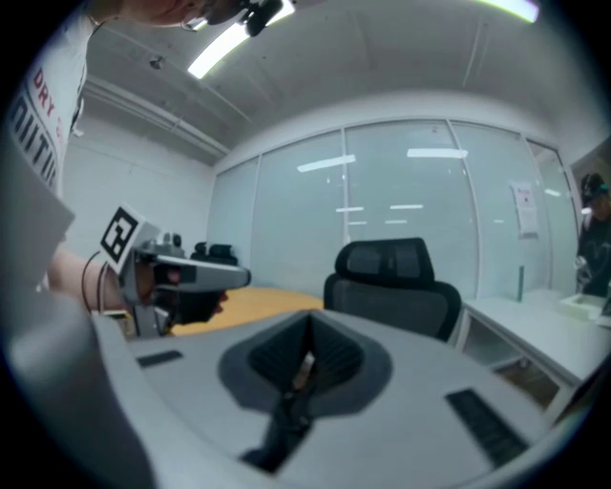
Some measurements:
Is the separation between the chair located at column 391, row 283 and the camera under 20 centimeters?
No
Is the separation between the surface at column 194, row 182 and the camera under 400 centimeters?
Yes
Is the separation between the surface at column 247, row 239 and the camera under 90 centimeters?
No
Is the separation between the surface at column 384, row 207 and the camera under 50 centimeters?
No
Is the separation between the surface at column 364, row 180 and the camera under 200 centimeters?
Yes
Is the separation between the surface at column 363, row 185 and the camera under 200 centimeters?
Yes
